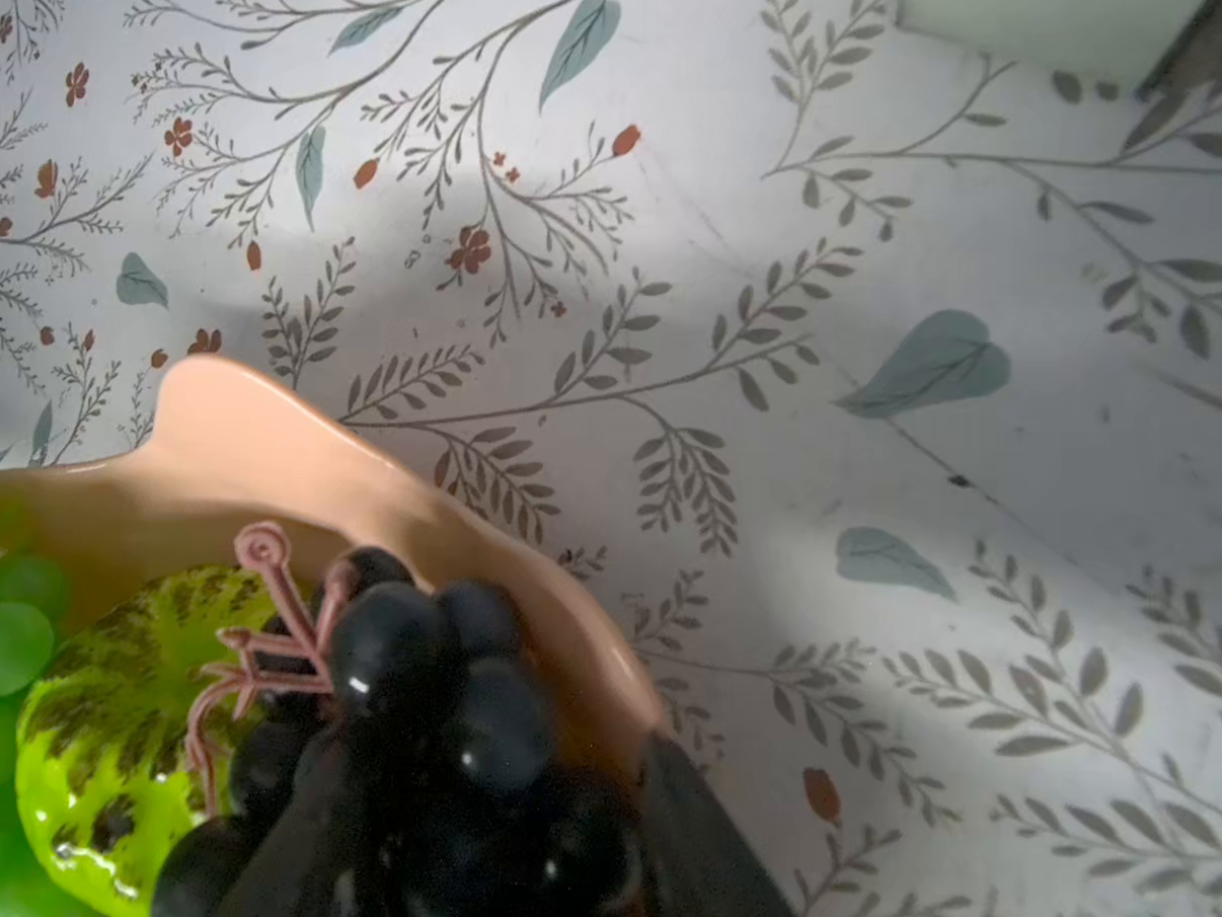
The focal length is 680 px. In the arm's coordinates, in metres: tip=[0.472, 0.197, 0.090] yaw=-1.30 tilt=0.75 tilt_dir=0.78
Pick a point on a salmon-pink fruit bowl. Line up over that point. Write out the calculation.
Salmon-pink fruit bowl: at (241, 459)
Spot straight below the gripper: (646, 677)
Error right in the picture ~ -0.081 m
Error up in the picture ~ 0.046 m
Picture right, in the arm's axes = (cos(yaw), sin(yaw)) = (cos(-1.30), sin(-1.30)) = (0.267, -0.964)
Picture up, in the arm's axes = (-sin(yaw), cos(yaw)) = (0.964, 0.267)
Move = error right * picture right + error up * picture up = -0.081 * (0.267, -0.964) + 0.046 * (0.964, 0.267) = (0.023, 0.090) m
New position = tip + move = (0.472, 0.197) + (0.023, 0.090) = (0.495, 0.287) m
Distance to move = sqrt(0.023**2 + 0.090**2) = 0.093 m
Already lined up (within 0.02 m)? 0.093 >= 0.02, so no
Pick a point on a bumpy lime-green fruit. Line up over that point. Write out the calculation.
Bumpy lime-green fruit: at (106, 792)
Spot straight below the gripper: (646, 677)
Error right in the picture ~ -0.086 m
Error up in the picture ~ -0.015 m
Picture right, in the arm's axes = (cos(yaw), sin(yaw)) = (cos(-1.30), sin(-1.30)) = (0.267, -0.964)
Picture up, in the arm's axes = (-sin(yaw), cos(yaw)) = (0.964, 0.267)
Move = error right * picture right + error up * picture up = -0.086 * (0.267, -0.964) + (-0.015) * (0.964, 0.267) = (-0.037, 0.079) m
New position = tip + move = (0.472, 0.197) + (-0.037, 0.079) = (0.435, 0.276) m
Distance to move = sqrt((-0.037)**2 + 0.079**2) = 0.087 m
Already lined up (within 0.02 m)? 0.087 >= 0.02, so no
